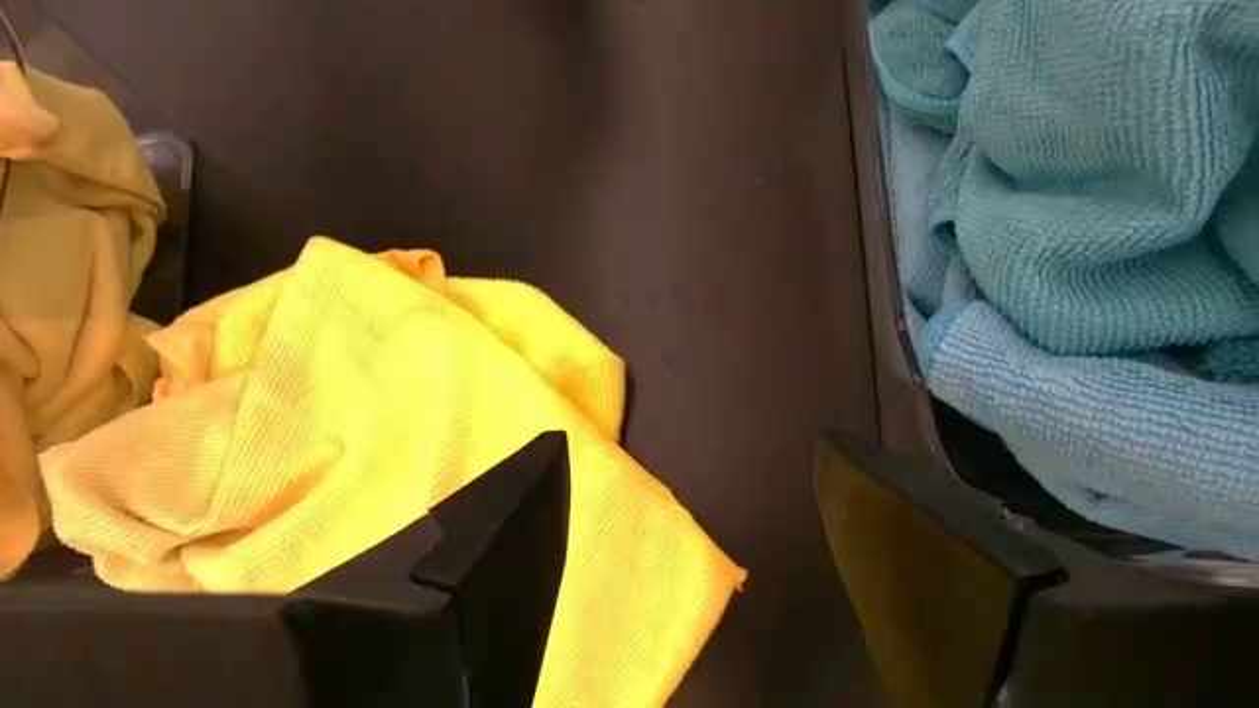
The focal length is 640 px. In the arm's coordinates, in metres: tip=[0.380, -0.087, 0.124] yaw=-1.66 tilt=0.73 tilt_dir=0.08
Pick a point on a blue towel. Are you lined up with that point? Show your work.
Blue towel: at (1122, 274)
Going straight down, the gripper lands at: (719, 540)
Error right in the picture ≈ 0.091 m
Error up in the picture ≈ 0.042 m
Picture right, in the arm's axes = (cos(yaw), sin(yaw)) = (cos(-1.66), sin(-1.66)) = (-0.089, -0.996)
Picture up, in the arm's axes = (-sin(yaw), cos(yaw)) = (0.996, -0.089)
Move = error right · picture right + error up · picture up = 0.091 · (-0.089, -0.996) + 0.042 · (0.996, -0.089) = (0.034, -0.094) m
Goal = tip + move = (0.380, -0.087) + (0.034, -0.094) = (0.414, -0.181) m
Length of the move = √(0.034² + (-0.094)²) = 0.100 m
Lined up (within 0.02 m)? 0.100 ≥ 0.02, so no
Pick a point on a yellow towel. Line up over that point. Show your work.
Yellow towel: at (364, 374)
Going straight down, the gripper lands at: (719, 540)
Error right in the picture ≈ -0.126 m
Error up in the picture ≈ 0.059 m
Picture right, in the arm's axes = (cos(yaw), sin(yaw)) = (cos(-1.66), sin(-1.66)) = (-0.089, -0.996)
Picture up, in the arm's axes = (-sin(yaw), cos(yaw)) = (0.996, -0.089)
Move = error right · picture right + error up · picture up = -0.126 · (-0.089, -0.996) + 0.059 · (0.996, -0.089) = (0.070, 0.120) m
Goal = tip + move = (0.380, -0.087) + (0.070, 0.120) = (0.450, 0.033) m
Length of the move = √(0.070² + 0.120²) = 0.139 m
Lined up before the move (within 0.02 m)? 0.139 ≥ 0.02, so no
